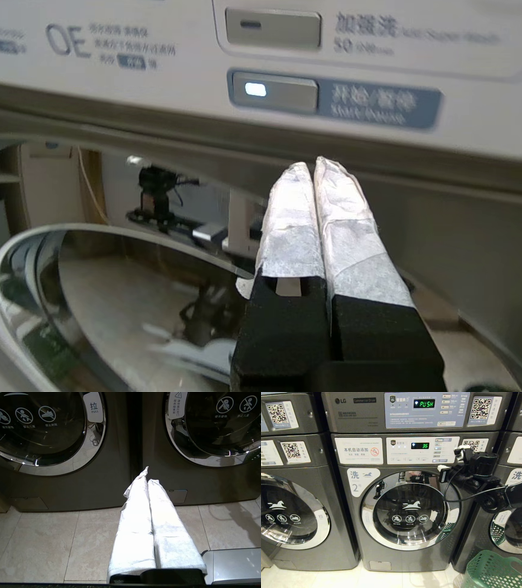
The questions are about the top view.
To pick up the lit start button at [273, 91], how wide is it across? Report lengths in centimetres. approximately 1.2 cm
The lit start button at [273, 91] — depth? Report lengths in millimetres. approximately 132 mm
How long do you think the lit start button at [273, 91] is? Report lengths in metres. approximately 0.030 m
